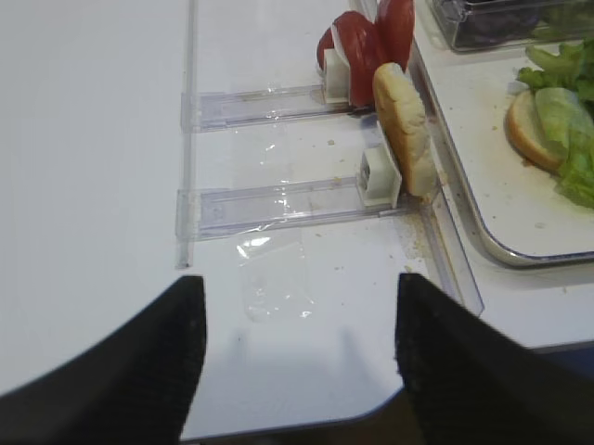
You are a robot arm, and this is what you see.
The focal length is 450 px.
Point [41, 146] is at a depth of 40.8 centimeters.
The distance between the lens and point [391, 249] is 34.2 centimeters.
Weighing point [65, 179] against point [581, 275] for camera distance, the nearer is point [581, 275].
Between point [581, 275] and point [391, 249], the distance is 13.1 centimeters.
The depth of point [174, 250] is 34.8 centimeters.
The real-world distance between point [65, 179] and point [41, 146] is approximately 4.8 centimeters.
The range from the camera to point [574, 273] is 32.3 centimeters.
